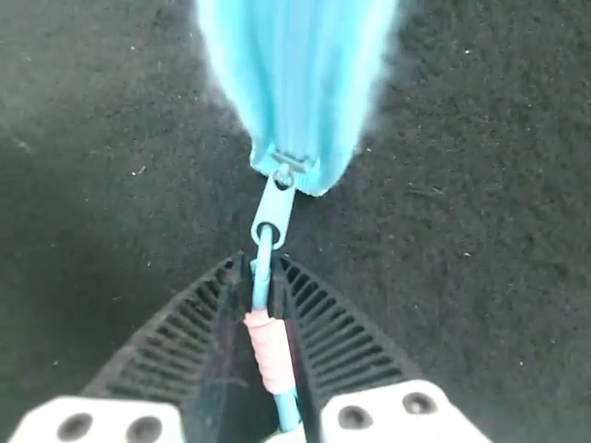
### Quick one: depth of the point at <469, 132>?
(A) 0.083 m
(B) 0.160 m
B

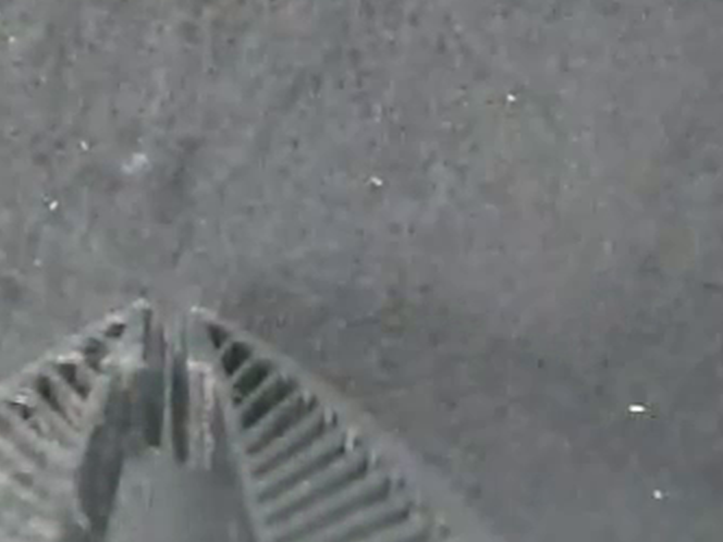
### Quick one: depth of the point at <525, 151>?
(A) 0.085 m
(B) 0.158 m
B

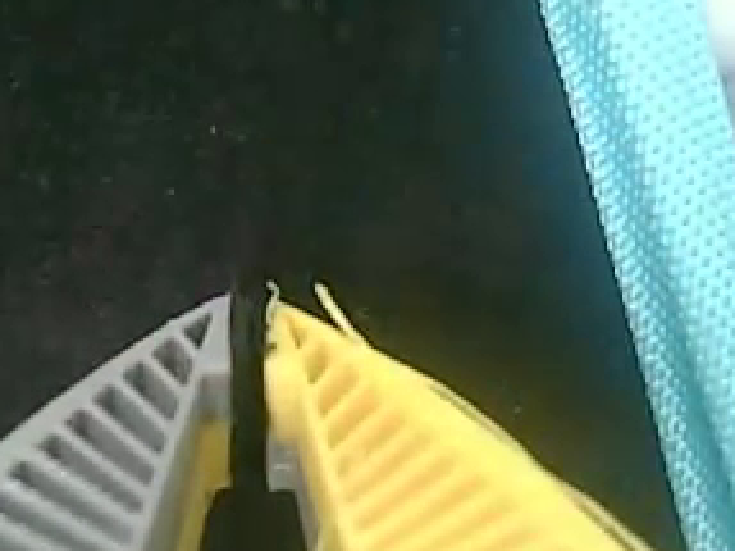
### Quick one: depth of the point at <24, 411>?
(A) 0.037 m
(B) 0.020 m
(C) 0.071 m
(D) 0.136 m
D

